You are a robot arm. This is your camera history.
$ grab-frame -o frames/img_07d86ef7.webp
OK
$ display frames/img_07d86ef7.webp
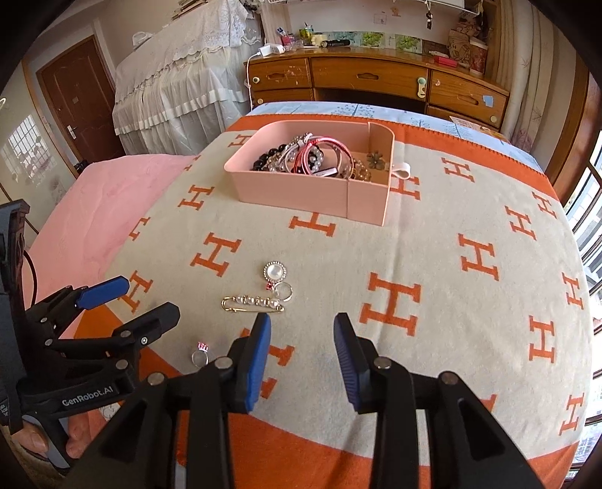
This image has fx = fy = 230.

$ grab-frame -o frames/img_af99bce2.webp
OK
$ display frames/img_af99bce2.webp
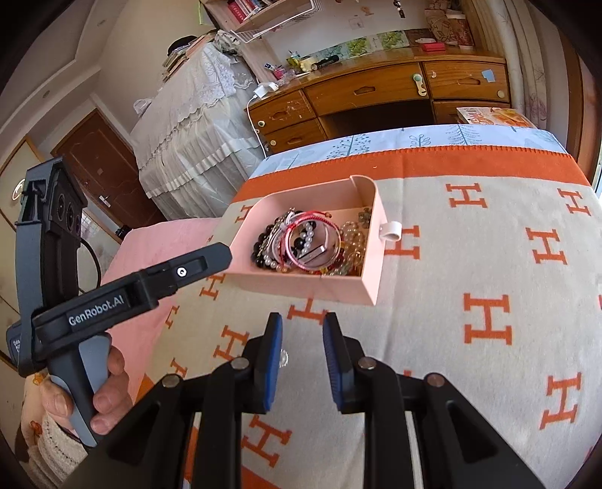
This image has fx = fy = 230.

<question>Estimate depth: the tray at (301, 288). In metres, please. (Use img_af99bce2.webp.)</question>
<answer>0.220 metres</answer>
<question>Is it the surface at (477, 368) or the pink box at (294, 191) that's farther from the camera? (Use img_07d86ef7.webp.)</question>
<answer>The pink box at (294, 191)</answer>
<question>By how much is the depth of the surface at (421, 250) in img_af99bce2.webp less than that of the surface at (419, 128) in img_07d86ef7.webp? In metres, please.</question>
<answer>0.109 metres</answer>
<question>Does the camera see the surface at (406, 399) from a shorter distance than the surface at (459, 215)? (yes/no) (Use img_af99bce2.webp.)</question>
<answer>Yes</answer>
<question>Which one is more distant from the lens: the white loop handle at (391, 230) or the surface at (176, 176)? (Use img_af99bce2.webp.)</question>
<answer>The surface at (176, 176)</answer>
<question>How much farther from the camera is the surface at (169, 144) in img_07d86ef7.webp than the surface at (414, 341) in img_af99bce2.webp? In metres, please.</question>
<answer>1.112 metres</answer>
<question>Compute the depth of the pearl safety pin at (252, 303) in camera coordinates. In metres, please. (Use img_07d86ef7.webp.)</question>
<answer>0.187 metres</answer>
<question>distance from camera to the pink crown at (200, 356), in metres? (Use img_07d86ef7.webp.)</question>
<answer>0.168 metres</answer>
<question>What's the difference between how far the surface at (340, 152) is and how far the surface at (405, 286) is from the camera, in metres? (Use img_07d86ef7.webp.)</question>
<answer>0.062 metres</answer>
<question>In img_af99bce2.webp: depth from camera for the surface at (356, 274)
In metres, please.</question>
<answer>0.223 metres</answer>
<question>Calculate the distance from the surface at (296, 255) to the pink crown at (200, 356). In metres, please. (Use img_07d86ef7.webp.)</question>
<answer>0.123 metres</answer>
